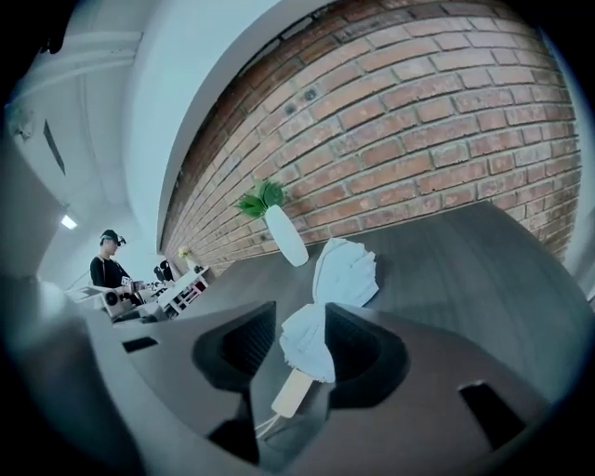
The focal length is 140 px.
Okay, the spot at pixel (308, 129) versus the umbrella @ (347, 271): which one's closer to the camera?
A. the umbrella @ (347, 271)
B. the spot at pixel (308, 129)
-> A
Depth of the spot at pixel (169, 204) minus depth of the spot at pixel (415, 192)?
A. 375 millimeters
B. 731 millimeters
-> B
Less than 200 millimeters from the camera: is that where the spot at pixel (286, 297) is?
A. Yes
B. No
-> B
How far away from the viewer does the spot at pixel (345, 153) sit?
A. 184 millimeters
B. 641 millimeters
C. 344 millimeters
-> C
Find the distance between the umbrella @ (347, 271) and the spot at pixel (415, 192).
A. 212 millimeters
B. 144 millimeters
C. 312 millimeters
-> C
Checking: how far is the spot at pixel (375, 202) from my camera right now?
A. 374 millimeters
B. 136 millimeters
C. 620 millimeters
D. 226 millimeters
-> A
